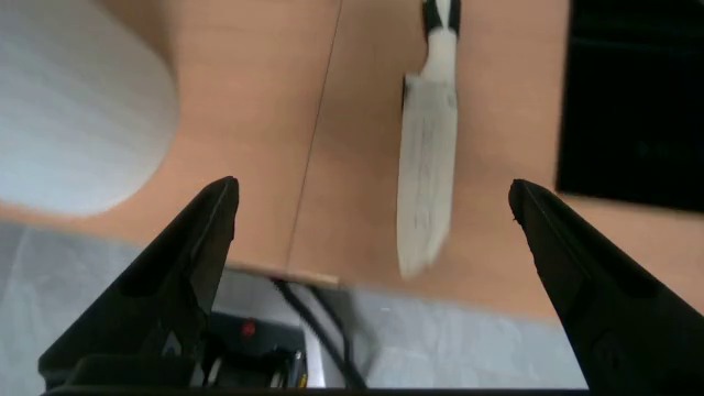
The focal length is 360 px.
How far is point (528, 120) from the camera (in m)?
0.315
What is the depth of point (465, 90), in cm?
32.5
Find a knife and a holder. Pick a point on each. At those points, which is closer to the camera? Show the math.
Knife: at (428, 165), depth ≈ 30.7 cm
Holder: at (76, 121), depth ≈ 23.5 cm
Compare the depths: 23.5 < 30.7
Closer to the camera: holder
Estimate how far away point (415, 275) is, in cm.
30.1
